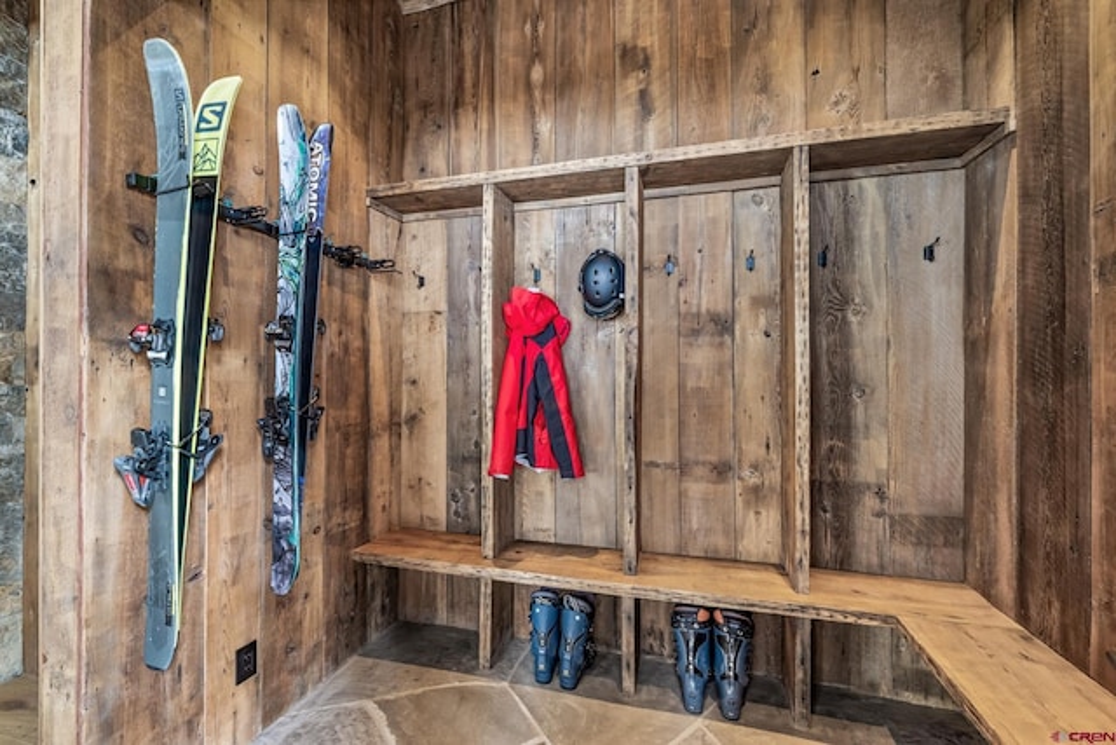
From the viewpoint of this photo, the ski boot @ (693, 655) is 6.4 ft away.
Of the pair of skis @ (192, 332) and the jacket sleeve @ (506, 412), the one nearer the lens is the pair of skis.
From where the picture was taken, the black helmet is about 7.0 ft away.
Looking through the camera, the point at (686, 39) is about 7.0 ft away.
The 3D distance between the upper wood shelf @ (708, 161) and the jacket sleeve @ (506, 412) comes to 3.7 ft.
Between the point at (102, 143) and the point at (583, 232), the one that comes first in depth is the point at (102, 143).
